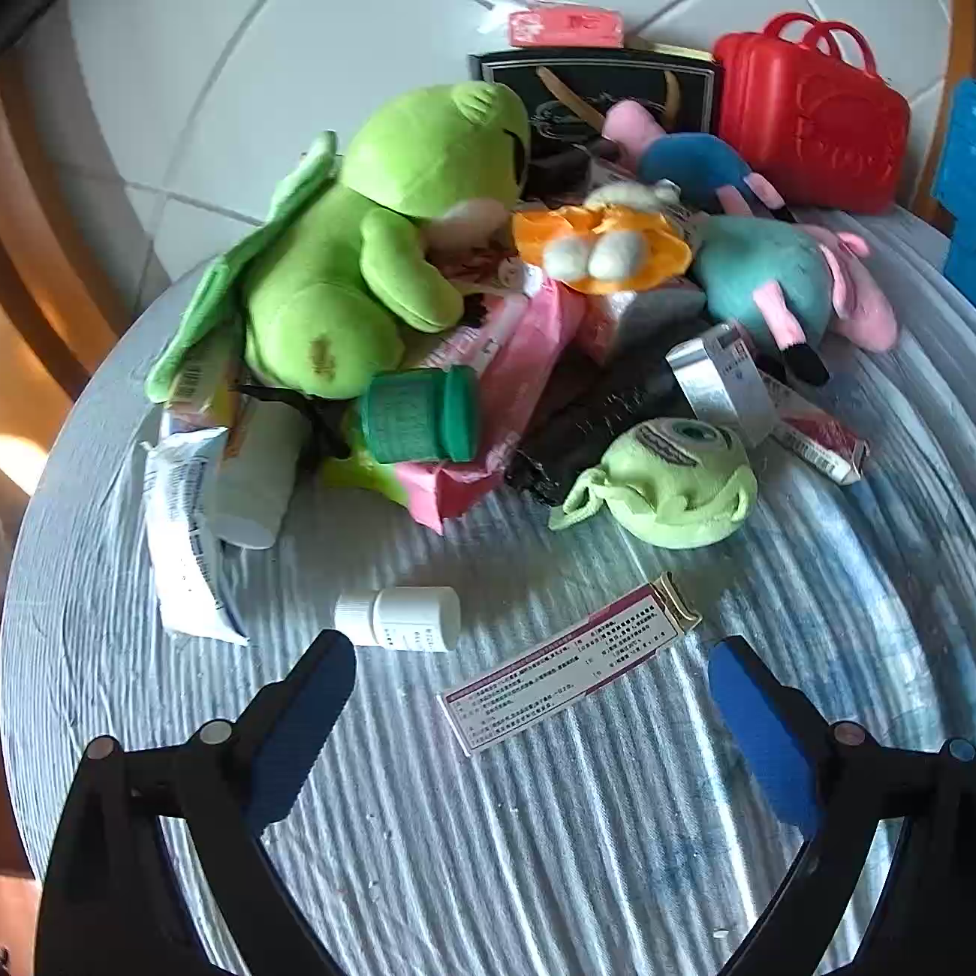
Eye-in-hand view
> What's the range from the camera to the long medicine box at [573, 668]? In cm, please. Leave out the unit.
18.8
